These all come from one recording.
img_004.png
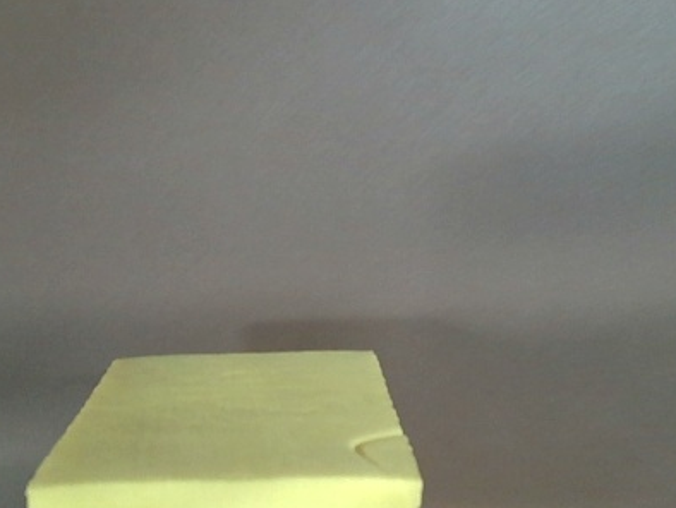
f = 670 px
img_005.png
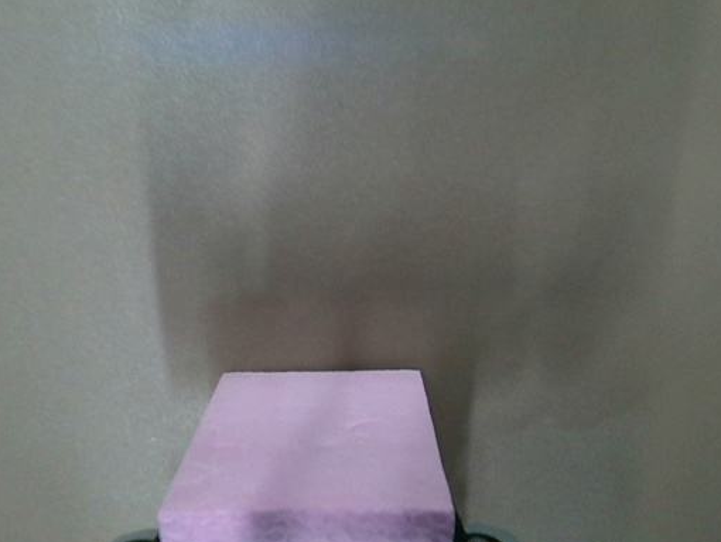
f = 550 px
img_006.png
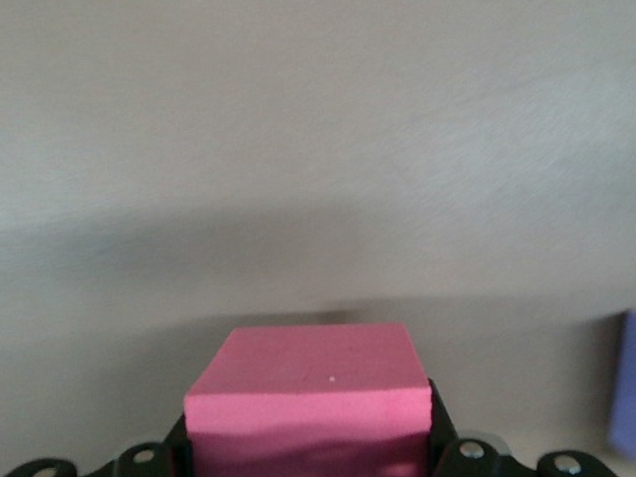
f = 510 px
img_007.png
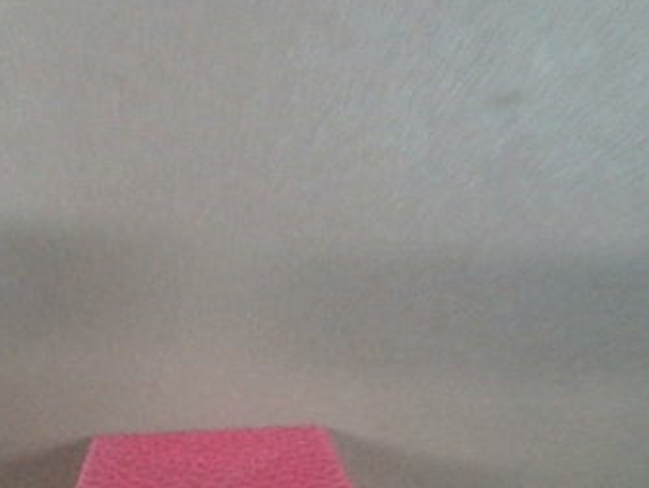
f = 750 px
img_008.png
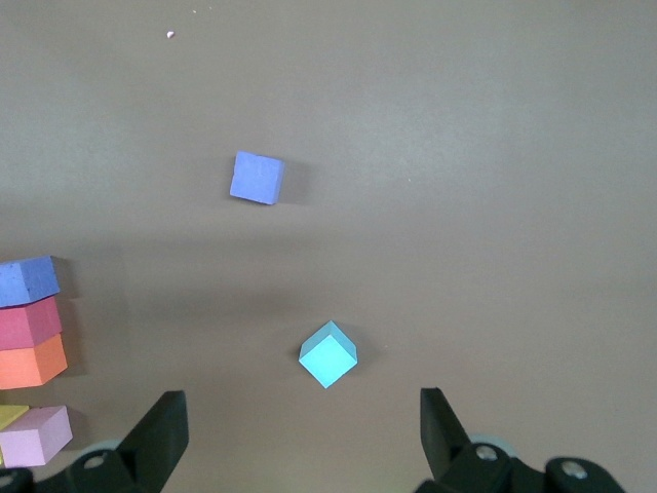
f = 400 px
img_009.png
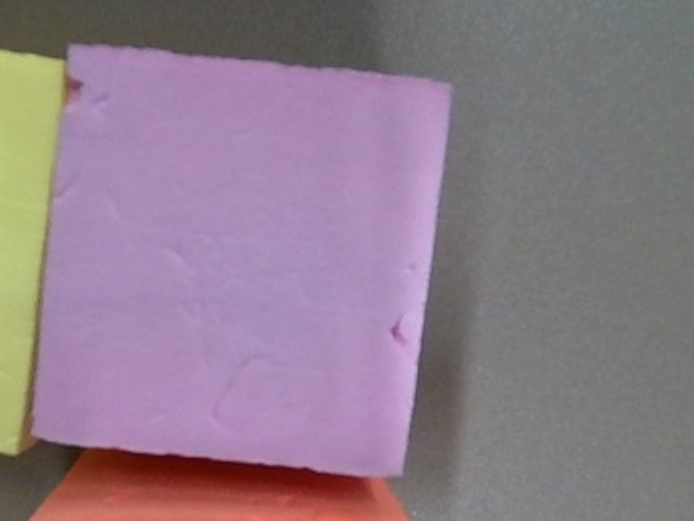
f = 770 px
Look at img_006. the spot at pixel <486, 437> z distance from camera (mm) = 221
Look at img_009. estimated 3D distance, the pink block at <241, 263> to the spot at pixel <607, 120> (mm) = 104
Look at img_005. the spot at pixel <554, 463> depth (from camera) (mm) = 176
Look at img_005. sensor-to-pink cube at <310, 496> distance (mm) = 104
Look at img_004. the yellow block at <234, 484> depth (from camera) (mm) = 104
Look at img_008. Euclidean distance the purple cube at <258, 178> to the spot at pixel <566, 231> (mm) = 456
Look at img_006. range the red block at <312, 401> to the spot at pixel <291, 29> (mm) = 160
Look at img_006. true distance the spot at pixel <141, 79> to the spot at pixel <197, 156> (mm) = 41
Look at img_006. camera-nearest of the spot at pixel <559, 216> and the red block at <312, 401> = red block at <312, 401>
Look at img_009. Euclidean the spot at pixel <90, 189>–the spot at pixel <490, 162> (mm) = 97
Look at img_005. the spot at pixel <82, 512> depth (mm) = 168
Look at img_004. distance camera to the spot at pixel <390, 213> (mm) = 207
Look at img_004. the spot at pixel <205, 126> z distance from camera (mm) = 204
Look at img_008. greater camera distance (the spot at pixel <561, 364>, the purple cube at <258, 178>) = spot at pixel <561, 364>
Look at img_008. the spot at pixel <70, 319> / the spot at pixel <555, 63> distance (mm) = 818
